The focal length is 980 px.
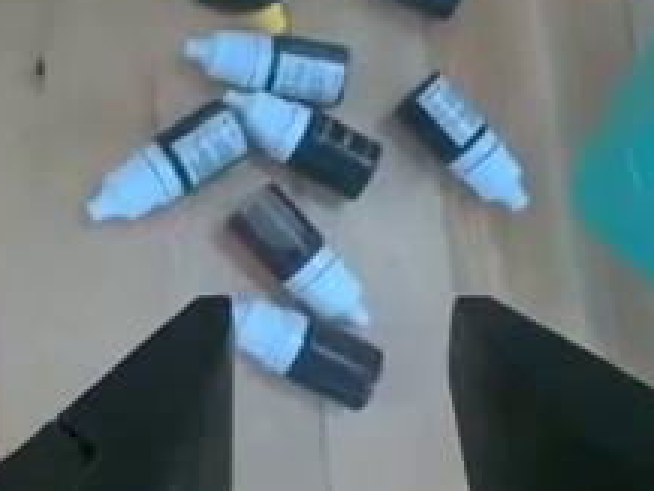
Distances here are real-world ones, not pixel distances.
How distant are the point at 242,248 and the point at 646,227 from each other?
119 mm

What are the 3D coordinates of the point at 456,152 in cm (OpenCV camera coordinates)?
(3.8, -2.9, 29.6)

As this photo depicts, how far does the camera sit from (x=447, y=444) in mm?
296

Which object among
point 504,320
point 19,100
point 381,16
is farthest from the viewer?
point 381,16

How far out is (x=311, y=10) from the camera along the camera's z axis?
0.306m

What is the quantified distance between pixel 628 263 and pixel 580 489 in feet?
0.850

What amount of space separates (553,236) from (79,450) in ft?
0.865

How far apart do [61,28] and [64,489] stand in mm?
239

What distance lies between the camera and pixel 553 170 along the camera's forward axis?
0.322 meters

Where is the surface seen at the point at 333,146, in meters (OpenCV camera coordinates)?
(0.001, -0.029, 0.282)

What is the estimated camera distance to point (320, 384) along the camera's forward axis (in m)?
0.274

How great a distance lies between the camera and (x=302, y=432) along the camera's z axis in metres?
0.284

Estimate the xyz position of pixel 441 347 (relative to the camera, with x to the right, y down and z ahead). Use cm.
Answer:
(3.3, 3.0, 30.0)

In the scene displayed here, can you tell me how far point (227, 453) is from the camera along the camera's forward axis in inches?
3.79

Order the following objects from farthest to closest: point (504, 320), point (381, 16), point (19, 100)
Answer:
point (381, 16) > point (19, 100) > point (504, 320)

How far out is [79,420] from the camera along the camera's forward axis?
0.247ft

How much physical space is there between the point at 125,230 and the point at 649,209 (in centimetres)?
14.8

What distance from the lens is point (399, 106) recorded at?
1.006 feet

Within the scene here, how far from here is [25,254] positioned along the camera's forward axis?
0.879 feet

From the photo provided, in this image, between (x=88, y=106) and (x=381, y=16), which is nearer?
(x=88, y=106)

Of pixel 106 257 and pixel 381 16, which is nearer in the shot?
pixel 106 257

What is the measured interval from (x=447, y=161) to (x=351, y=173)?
0.110 feet
